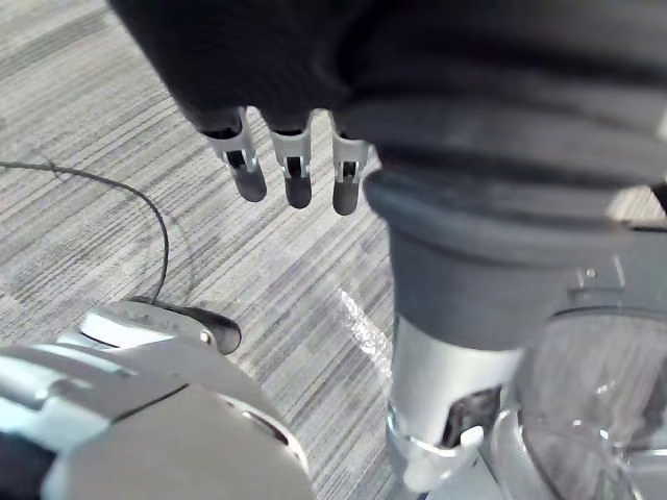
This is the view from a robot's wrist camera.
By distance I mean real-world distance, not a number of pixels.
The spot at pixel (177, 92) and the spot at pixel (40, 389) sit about 5 inches from each other.
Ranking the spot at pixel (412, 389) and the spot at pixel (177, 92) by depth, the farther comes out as the spot at pixel (412, 389).
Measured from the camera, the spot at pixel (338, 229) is 25 inches away.
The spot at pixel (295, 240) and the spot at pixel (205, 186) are 7 inches apart.
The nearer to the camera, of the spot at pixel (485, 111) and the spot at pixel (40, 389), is the spot at pixel (485, 111).
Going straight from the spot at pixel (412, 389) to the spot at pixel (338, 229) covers 21 inches.
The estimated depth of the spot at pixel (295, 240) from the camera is 24 inches.
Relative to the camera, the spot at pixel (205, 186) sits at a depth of 22 inches.
